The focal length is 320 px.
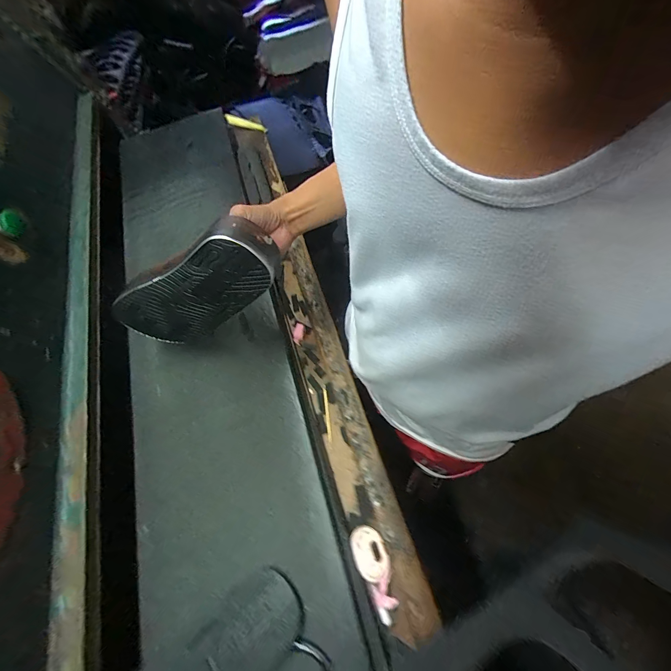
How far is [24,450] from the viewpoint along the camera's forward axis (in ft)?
1.145

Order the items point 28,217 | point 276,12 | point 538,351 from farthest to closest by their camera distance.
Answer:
point 276,12 > point 28,217 > point 538,351

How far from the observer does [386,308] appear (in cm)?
32.2

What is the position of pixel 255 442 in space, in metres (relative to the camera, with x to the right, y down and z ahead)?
(-0.119, 0.160, 0.484)

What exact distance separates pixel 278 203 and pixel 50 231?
39.2 centimetres

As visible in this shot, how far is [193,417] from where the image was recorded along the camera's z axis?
0.494 m

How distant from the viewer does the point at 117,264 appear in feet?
1.992

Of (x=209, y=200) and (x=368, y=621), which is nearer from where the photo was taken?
(x=368, y=621)

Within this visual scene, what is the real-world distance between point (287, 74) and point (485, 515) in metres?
2.516

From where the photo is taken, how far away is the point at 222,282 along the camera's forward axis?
1.220 ft

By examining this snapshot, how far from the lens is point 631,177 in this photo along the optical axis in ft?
0.425

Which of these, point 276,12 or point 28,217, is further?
point 276,12

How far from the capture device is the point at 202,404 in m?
0.503

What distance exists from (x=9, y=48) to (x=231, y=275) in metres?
0.563

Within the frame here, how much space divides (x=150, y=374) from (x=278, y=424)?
227 mm

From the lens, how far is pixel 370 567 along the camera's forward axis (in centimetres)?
43.0

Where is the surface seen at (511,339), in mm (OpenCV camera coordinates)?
(117, 3, 215)

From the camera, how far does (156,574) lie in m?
0.405

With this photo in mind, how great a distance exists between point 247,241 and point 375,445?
0.326 metres

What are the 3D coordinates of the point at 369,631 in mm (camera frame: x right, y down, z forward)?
(41, 353, 387)

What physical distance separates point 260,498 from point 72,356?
315mm

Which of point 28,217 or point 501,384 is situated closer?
point 501,384

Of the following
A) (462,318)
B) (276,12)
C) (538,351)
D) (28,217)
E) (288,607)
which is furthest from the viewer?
(276,12)
